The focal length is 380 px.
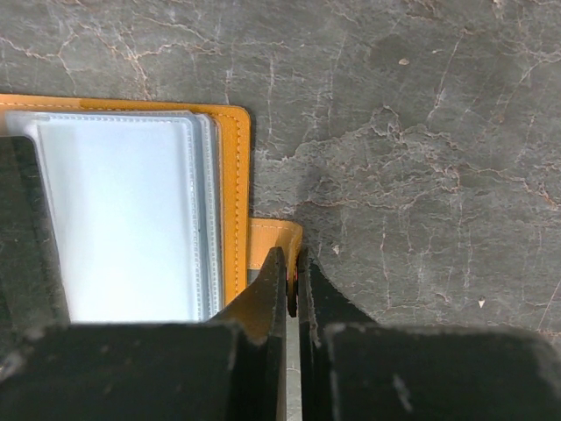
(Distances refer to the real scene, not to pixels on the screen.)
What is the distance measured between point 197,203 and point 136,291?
0.043m

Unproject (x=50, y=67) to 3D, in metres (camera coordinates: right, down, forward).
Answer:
(-0.078, -0.049, 0.132)

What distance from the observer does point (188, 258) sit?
0.479ft

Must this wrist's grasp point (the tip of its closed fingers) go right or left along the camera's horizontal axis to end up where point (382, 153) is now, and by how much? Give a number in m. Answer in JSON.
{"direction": "right", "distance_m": 0.034}

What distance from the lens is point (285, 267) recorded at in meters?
0.120

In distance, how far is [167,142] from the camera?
0.433 ft

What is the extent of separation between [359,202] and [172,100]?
0.261 feet

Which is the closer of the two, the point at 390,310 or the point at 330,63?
the point at 330,63

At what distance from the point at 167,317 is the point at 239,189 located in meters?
0.059

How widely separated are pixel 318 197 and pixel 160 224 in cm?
6.0

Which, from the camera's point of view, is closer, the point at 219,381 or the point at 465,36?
the point at 219,381

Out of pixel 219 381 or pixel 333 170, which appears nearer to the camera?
pixel 219 381

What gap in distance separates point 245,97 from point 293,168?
3.1 cm

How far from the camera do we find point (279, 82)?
13.6 centimetres

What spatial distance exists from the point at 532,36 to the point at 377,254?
0.328 feet

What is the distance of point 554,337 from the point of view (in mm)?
171

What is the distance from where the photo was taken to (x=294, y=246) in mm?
148

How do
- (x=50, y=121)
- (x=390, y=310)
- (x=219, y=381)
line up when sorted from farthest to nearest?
(x=390, y=310) → (x=50, y=121) → (x=219, y=381)

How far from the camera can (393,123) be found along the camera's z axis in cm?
14.1

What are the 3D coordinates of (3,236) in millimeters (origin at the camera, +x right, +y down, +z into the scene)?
(-96, 9, 135)

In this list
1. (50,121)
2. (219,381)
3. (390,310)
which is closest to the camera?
(219,381)

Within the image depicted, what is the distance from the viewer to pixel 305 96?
138mm

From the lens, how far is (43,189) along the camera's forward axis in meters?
0.134

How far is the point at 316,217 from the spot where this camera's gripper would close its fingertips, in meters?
0.017

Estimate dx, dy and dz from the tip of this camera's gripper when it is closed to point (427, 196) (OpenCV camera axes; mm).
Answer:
(54, -23, 0)

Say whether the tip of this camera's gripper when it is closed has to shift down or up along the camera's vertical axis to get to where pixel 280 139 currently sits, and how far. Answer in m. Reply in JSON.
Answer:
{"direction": "up", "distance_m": 0.044}

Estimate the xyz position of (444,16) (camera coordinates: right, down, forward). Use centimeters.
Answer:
(5.8, -6.9, 13.1)
